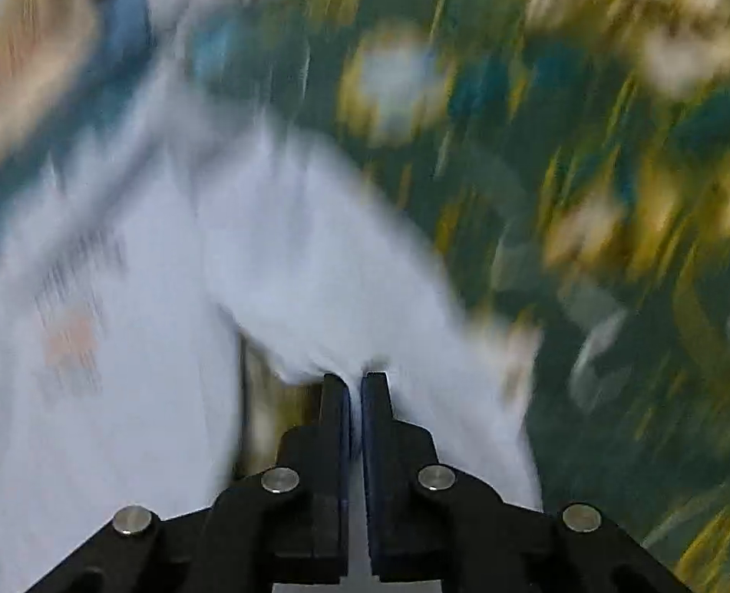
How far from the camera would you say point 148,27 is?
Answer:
0.36 meters.
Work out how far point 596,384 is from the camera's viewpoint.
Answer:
0.16 meters.
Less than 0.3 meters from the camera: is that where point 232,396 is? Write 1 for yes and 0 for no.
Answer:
1
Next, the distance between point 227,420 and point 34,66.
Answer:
0.48 meters.
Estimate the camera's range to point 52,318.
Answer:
0.31 meters.
